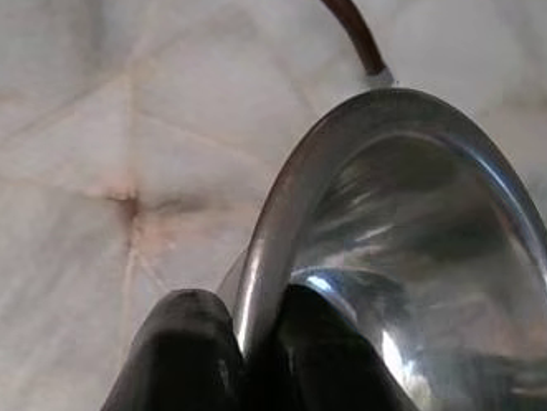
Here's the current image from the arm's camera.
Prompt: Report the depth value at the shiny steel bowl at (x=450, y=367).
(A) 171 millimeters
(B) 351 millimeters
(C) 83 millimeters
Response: A

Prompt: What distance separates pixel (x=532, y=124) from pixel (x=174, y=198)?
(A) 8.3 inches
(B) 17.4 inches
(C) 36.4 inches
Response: B

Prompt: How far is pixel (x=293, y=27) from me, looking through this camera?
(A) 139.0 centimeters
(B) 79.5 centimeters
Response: B

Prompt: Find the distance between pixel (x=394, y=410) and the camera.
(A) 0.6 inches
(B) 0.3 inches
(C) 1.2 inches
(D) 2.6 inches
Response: D

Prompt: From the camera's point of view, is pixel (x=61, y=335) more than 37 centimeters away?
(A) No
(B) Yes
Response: B

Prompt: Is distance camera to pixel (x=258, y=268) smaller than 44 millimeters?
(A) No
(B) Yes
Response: A

